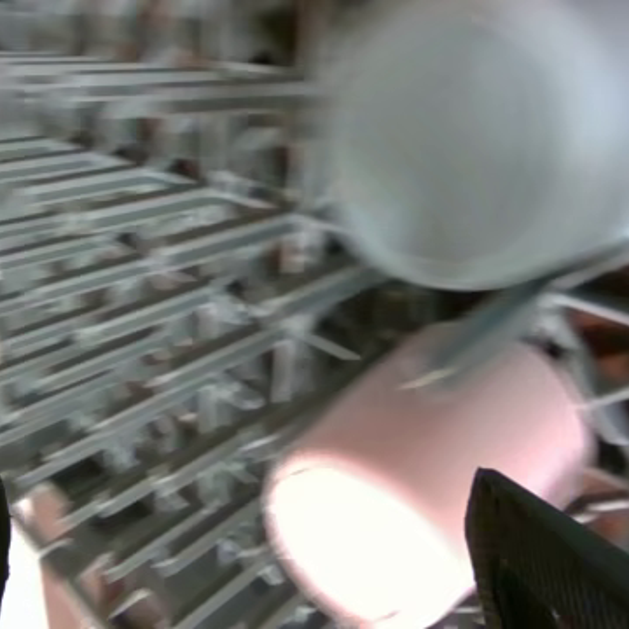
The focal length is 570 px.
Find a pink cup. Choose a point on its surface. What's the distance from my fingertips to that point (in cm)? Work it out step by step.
Where the fingertips would meet: at (241, 519), depth: about 9.5 cm
Pink cup: at (366, 491), depth: about 14.3 cm
Forward = object depth - fingertip depth = 14.3 - 9.5 = 4.8 cm
Right of the fingertips: about 3.1 cm
Down from the fingertips: about 1.1 cm
Distance = sqrt(forward^2 + right^2 + down^2) = sqrt(4.8^2 + 3.1^2 + 1.1^2) = 5.8 cm
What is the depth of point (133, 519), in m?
0.422
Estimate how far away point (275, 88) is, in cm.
23.1
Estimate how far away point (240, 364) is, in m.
0.310
